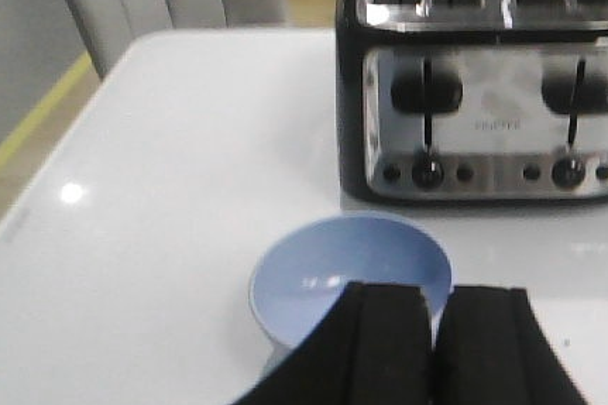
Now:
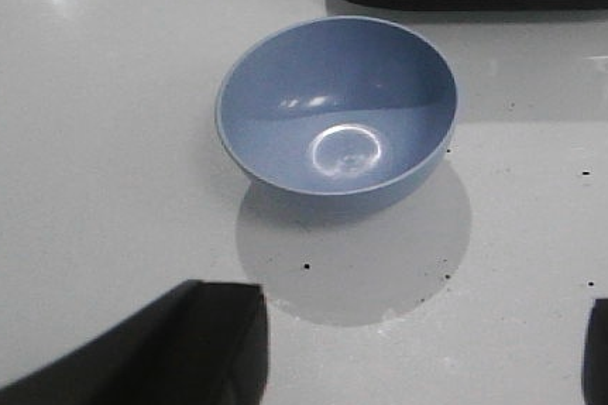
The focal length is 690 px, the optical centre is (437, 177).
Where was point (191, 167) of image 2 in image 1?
[220, 343]
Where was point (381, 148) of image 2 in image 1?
hidden
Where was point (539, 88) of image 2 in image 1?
[523, 273]
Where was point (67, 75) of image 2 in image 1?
[118, 266]
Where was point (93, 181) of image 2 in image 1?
[134, 356]
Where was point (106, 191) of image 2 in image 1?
[145, 365]
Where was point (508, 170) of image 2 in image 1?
hidden
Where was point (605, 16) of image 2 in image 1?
[579, 213]
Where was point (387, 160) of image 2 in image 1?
hidden
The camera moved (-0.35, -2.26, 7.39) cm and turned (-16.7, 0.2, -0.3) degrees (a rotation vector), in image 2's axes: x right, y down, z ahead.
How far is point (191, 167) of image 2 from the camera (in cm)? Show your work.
Match in image 1: (220, 343)
Lens distortion: small
Without the rotation = (220, 343) rotated by (16.7, -0.2, 0.3) degrees = (223, 138)
Disparity in x = 223 − 191 = 32 px
Pixels from centre = 223 − 437 = -214 px
Depth = (focal length × move right − pixels from centre × move ahead) ÷ disparity = (690 × (-0.35) − (-214) × 7.39) ÷ 32 = (-241.5 − (-1581.46)) ÷ 32 = 1339.96 ÷ 32 = 41.9 cm
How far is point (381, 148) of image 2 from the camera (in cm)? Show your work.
Match in image 1: hidden, so can't triangulate
Depth by eye ≈ 42.7 cm
